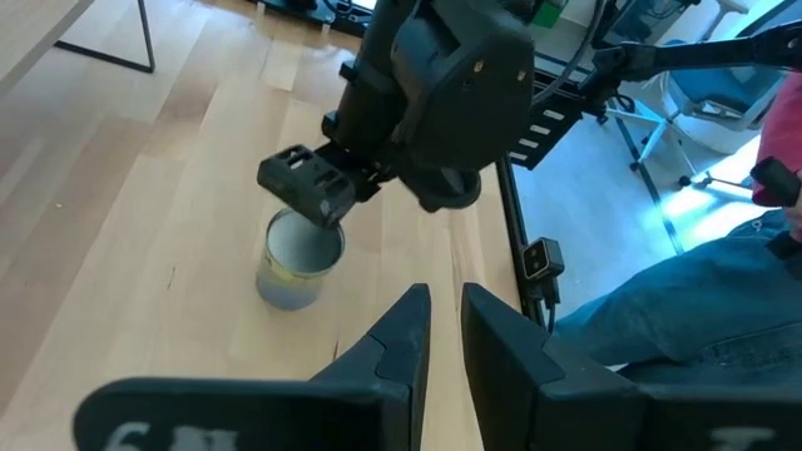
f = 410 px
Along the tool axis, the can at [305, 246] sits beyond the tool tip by 22.8 cm.
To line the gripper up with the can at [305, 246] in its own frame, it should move 9.7 cm to the left and 7.8 cm down.
